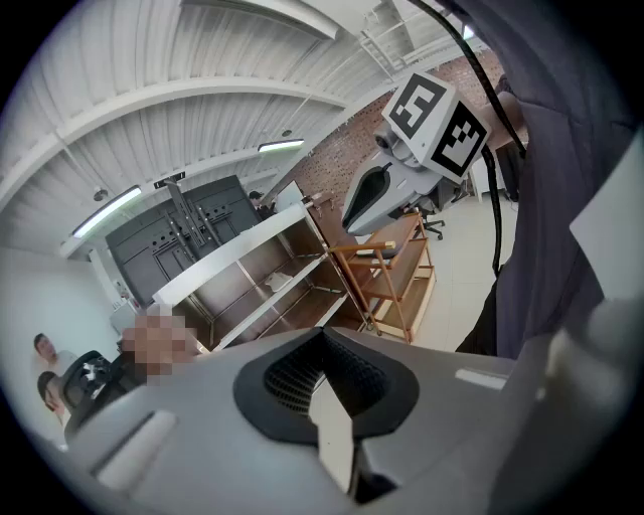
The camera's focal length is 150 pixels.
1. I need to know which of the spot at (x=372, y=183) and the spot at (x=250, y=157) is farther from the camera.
spot at (x=250, y=157)
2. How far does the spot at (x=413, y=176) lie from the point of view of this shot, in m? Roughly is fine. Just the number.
0.12
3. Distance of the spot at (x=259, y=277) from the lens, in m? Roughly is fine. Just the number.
1.00
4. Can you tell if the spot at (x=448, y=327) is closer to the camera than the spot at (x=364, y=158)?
yes
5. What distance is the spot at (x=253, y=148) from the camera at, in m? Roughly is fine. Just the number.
2.80
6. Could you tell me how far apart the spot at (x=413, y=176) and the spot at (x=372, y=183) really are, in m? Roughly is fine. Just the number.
0.07
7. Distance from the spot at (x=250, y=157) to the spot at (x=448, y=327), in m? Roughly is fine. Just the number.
4.21
